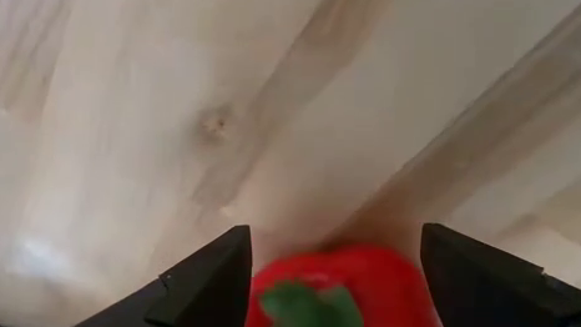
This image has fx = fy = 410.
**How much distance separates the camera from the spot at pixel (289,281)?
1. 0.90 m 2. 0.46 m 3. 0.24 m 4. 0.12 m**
4.

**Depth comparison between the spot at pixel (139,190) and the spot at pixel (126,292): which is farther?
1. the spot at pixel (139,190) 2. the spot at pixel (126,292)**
2.

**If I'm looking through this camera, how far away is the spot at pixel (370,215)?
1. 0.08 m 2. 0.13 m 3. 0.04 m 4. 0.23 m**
2.

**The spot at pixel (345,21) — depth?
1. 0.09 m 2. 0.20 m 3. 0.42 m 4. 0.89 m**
1.

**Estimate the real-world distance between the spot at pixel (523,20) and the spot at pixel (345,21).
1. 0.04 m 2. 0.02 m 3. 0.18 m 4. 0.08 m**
1.

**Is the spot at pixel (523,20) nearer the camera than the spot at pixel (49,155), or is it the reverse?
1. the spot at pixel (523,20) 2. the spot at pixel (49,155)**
1.

